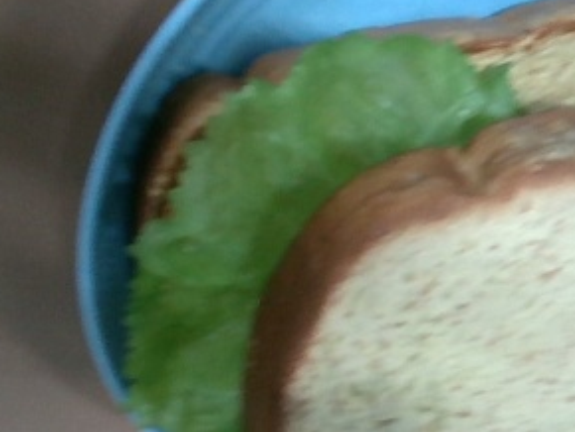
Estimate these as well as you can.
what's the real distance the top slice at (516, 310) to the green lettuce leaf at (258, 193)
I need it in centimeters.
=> ~6.2 cm
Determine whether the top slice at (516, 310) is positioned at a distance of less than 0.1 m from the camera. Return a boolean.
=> false
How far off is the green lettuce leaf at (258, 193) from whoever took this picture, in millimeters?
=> ~171 mm
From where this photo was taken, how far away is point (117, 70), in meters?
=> ~0.187 m
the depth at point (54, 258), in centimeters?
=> ~20.5 cm
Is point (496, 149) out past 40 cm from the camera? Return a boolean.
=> false
